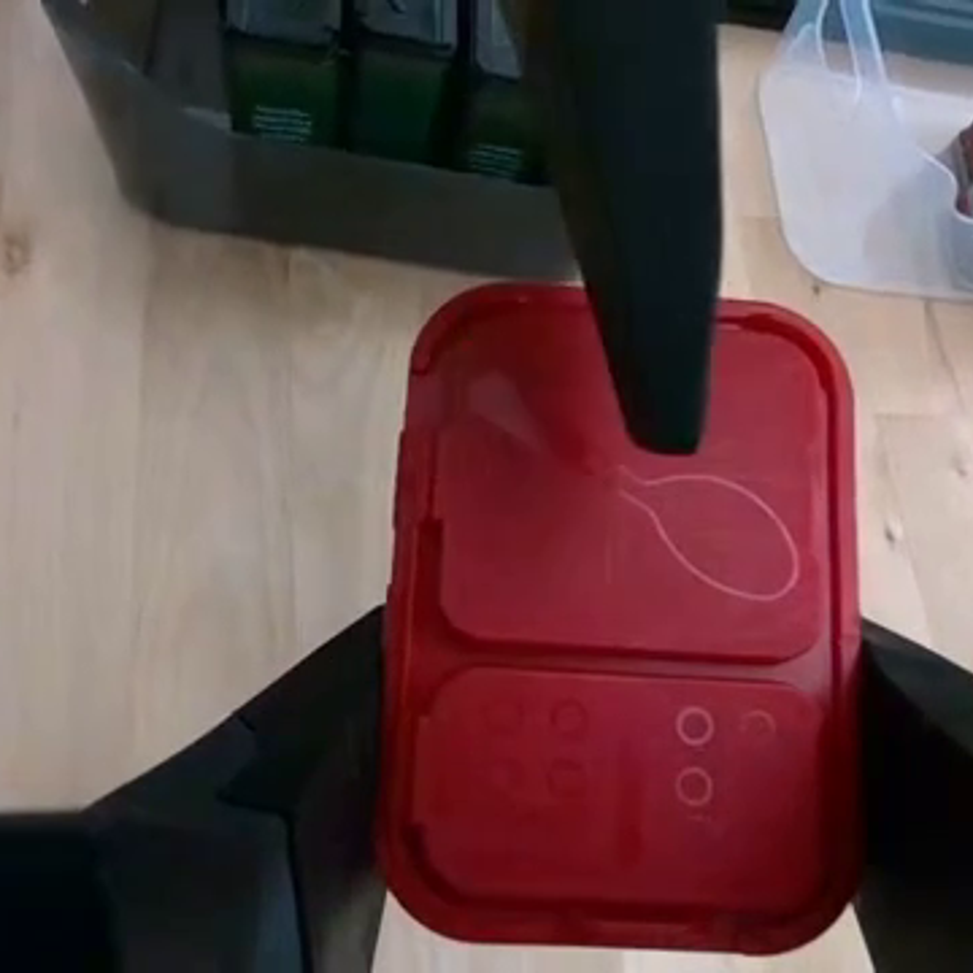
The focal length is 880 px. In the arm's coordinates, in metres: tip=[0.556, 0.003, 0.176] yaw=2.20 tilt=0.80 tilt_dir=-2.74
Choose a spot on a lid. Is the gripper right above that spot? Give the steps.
Lid: pixel (620, 798)
Going straight down, the gripper lands at: (604, 639)
Gap right in the picture ≈ -0.006 m
Gap up in the picture ≈ -0.020 m
Picture right, in the arm's axes = (cos(yaw), sin(yaw)) = (cos(2.20), sin(2.20)) = (-0.589, 0.808)
Picture up, in the arm's axes = (-sin(yaw), cos(yaw)) = (-0.808, -0.589)
Move = gap right * picture right + gap up * picture up = -0.006 * (-0.589, 0.808) + (-0.020) * (-0.808, -0.589) = (0.020, 0.007) m
New position = tip + move = (0.556, 0.003) + (0.020, 0.007) = (0.576, 0.010) m
Length of the move = sqrt(0.020^2 + 0.007^2) = 0.021 m
Lined up (within 0.02 m)? 0.021 >= 0.02, so no
